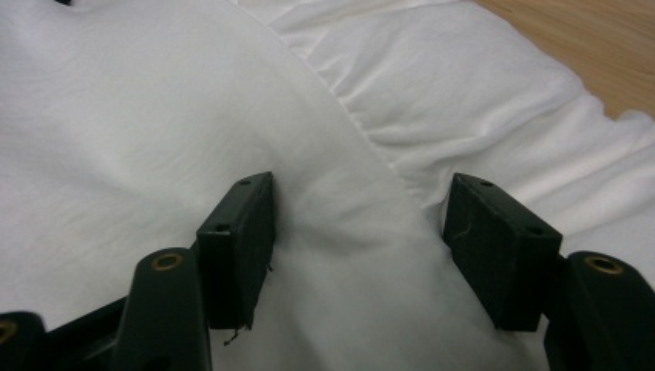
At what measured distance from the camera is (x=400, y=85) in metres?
0.175

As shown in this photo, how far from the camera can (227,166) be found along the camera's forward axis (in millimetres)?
160

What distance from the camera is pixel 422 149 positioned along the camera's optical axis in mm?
159

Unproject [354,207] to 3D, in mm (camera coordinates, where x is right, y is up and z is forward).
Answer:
(11, -9, 135)

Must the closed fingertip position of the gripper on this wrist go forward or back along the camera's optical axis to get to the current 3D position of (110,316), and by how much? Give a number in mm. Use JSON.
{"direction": "back", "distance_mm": 46}

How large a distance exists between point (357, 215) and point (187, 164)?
0.282ft

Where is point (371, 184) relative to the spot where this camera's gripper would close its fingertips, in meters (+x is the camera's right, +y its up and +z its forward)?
(0.010, 0.007, 0.032)

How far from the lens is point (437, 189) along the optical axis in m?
0.142

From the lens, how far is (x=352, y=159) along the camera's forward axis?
155mm

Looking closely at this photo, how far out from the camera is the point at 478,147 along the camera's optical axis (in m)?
0.156

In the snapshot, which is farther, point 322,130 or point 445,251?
point 322,130

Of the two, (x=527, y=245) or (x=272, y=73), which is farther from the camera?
(x=272, y=73)

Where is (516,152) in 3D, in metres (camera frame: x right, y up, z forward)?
(0.089, 0.015, 0.157)

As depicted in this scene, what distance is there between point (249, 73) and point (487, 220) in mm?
147

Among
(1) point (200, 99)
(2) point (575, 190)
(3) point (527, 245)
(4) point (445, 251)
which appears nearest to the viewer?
(3) point (527, 245)

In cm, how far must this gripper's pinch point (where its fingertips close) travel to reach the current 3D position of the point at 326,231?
2.4

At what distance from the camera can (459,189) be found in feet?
0.366

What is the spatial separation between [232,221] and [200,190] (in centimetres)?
7.7

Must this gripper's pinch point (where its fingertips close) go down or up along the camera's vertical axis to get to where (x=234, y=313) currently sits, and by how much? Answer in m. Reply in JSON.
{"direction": "down", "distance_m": 0.023}

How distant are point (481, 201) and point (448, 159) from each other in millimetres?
64

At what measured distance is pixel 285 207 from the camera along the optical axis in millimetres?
143

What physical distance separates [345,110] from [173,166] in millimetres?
88

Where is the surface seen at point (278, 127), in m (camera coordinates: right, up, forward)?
(-0.024, 0.029, 0.167)

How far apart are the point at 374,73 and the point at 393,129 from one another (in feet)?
0.119

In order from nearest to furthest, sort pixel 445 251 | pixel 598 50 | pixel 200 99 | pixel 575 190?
pixel 445 251 < pixel 575 190 < pixel 200 99 < pixel 598 50

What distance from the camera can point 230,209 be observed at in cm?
8.7
